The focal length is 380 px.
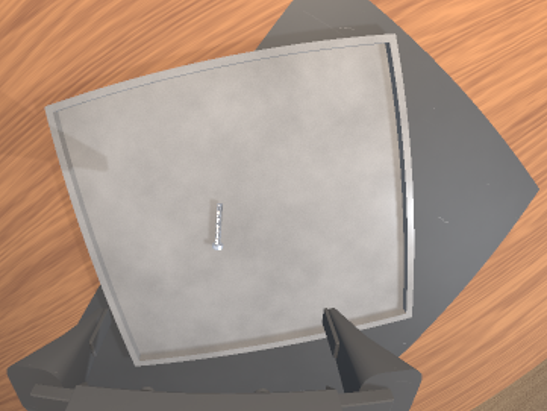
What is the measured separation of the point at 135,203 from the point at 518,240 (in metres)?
0.324

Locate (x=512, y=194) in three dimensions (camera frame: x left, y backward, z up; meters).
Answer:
(-0.205, -0.278, 0.011)

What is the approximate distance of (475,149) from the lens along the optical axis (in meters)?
0.262

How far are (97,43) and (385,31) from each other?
19.1 centimetres

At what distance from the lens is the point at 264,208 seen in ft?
0.839

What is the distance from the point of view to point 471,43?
237mm

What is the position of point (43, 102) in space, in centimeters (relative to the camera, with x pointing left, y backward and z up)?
(15.6, -21.8, 7.4)

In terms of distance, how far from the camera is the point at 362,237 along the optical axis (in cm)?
27.0

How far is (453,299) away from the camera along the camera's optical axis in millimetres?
303

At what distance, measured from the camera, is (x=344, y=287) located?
0.925ft

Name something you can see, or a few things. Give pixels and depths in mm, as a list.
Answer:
- tray (278,187): 252 mm
- bolt (218,228): 251 mm

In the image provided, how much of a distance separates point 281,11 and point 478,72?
15.2 centimetres

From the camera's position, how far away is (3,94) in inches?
8.33

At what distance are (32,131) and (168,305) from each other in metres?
0.166

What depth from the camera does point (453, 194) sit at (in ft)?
0.890
